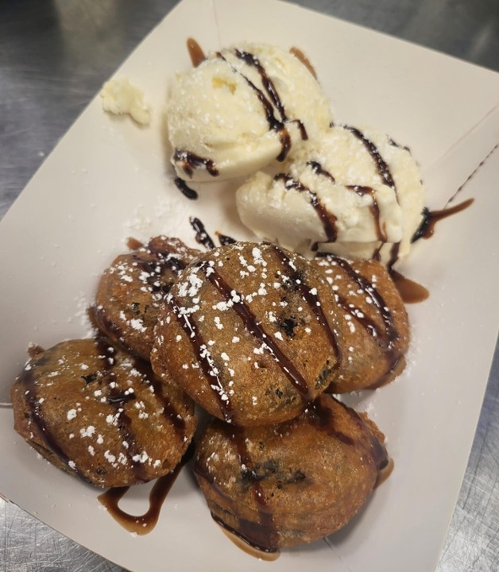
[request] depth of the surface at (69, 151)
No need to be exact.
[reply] 9 in
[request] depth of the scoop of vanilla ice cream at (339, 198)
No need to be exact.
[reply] 9 in
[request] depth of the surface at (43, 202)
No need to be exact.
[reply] 9 in
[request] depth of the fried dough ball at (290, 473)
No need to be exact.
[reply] 8 in
